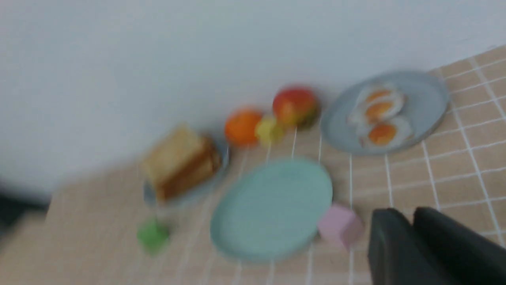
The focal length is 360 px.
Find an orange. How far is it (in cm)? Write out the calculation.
Location: (243, 120)
Opposite edges: (238, 146), (246, 109)
Span in the image = √((246 - 238)² + (146 - 109)²) = 38 px
Physical span ≈ 7.2 cm
Distance = focal length · physical span / span in the image = 360 · 7.2 / 38 = 68.2 cm
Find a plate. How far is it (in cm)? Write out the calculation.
Location: (273, 207)
Opposite edges: (216, 247), (329, 177)
Span in the image = √((329 - 216)² + (247 - 177)²) = 133 px
Physical span ≈ 17.9 cm
Distance = focal length · physical span / span in the image = 360 · 17.9 / 133 = 48.5 cm
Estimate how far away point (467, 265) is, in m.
0.084
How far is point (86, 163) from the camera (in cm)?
91.0
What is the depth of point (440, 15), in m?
0.521
